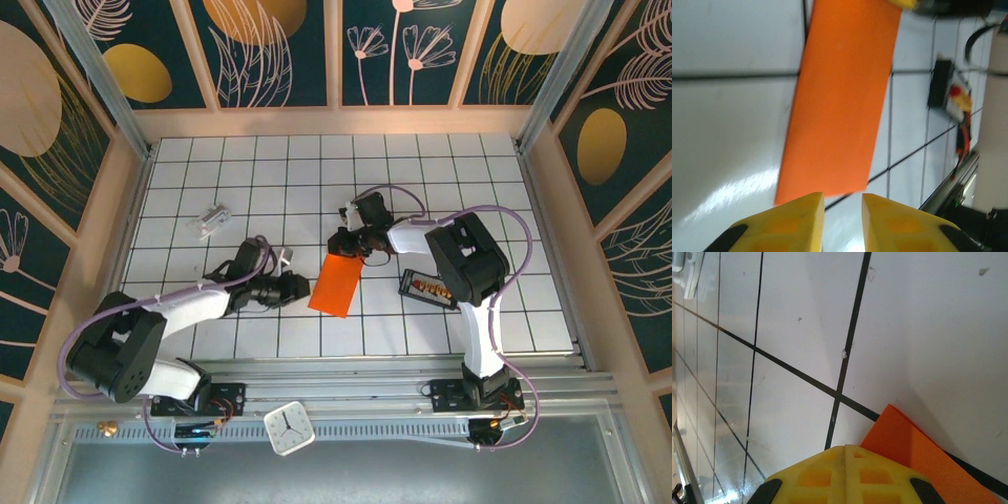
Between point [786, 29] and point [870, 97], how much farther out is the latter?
6.6 cm
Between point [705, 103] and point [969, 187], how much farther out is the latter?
51.3 cm
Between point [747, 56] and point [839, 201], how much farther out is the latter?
6.9 cm
